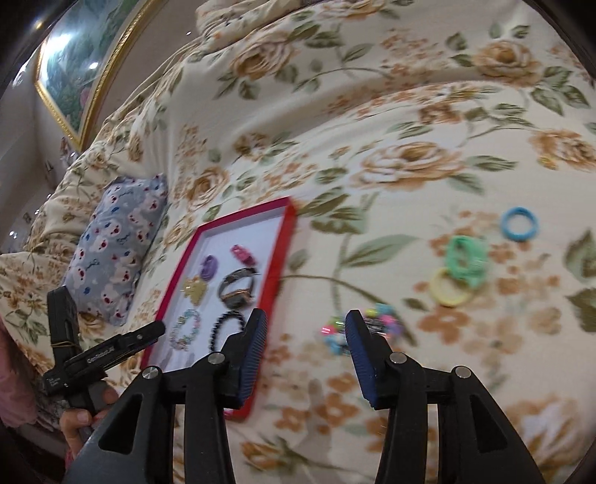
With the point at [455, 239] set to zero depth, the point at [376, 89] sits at 8 inches.
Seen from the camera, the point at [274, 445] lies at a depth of 5 inches.
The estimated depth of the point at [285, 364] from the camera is 8 inches.
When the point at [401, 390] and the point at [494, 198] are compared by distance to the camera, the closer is the point at [401, 390].
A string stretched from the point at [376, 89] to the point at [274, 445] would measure 23 inches.
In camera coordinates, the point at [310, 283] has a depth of 10 inches.
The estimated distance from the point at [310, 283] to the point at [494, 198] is 9 inches.
